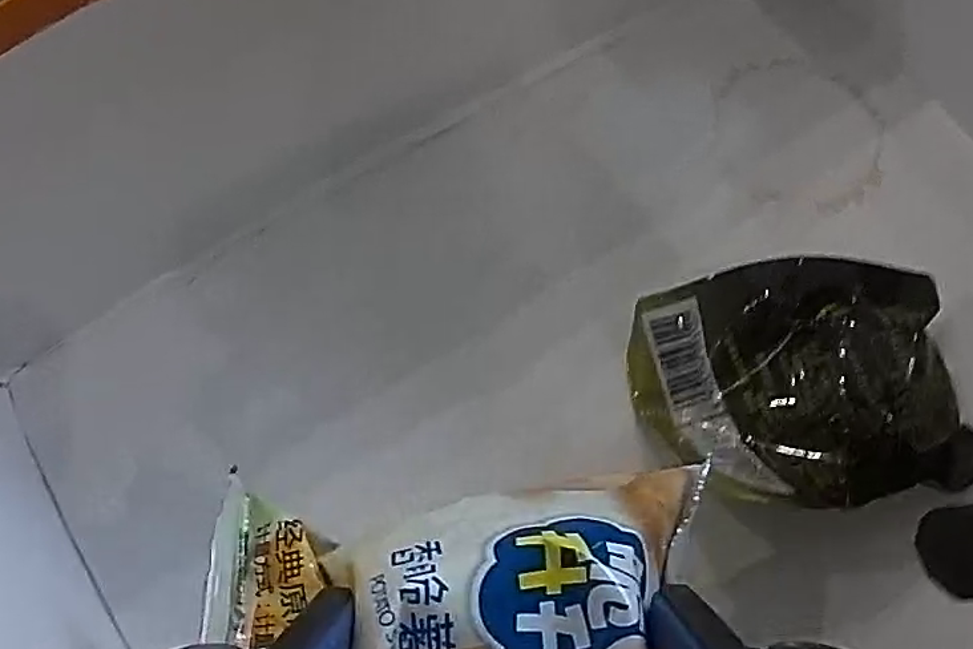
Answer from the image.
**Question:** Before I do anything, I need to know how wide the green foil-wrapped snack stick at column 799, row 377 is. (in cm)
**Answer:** Best guess: 8.0 cm.

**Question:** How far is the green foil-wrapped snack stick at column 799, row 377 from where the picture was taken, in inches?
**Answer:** Close to 9.0 in.

